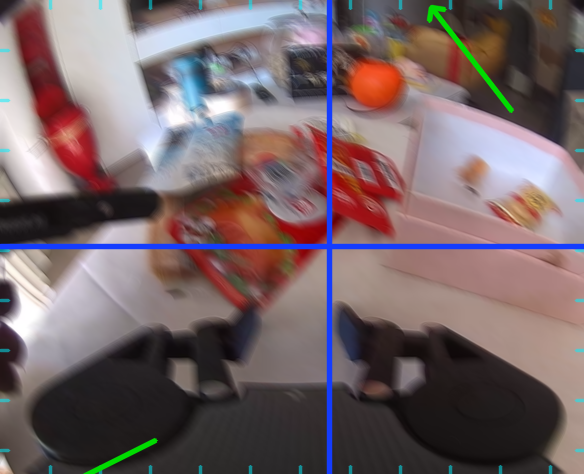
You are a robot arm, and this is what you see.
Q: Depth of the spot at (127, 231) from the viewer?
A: Its depth is about 237 millimetres.
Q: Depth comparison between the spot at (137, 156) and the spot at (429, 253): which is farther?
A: It would be the spot at (137, 156).
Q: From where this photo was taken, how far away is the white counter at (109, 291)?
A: 188 millimetres from the camera.
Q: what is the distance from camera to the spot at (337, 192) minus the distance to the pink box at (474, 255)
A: Just about 60 millimetres.
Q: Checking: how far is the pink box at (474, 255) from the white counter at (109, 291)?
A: Best guess: 271 millimetres.
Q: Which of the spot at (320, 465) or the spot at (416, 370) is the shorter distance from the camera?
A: The spot at (320, 465), I think.
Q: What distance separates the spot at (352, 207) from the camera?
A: 198 millimetres from the camera.
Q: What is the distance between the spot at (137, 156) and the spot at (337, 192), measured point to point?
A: I'd say 1745 millimetres.
